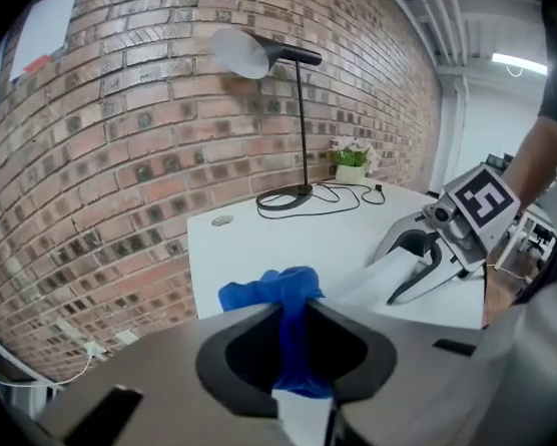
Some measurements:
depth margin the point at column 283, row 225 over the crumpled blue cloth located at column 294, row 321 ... 25.0 centimetres
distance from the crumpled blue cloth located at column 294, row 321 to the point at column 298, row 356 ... 2.9 centimetres
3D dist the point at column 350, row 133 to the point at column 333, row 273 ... 69.6 centimetres
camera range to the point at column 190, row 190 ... 39.9 centimetres
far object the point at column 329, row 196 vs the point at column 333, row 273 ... the point at column 329, row 196
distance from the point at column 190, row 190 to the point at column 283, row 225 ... 28.4 centimetres
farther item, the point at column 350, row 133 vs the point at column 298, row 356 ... the point at column 350, row 133
